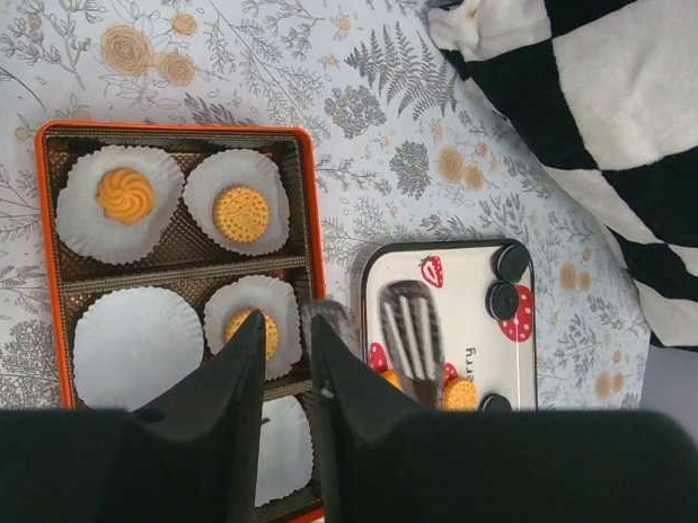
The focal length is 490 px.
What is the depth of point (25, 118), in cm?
34.3
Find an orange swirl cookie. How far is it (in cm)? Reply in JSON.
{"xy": [123, 191], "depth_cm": 35.7}
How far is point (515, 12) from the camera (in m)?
0.484
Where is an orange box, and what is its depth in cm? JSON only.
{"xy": [190, 266], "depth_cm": 38.5}
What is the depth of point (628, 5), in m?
0.412
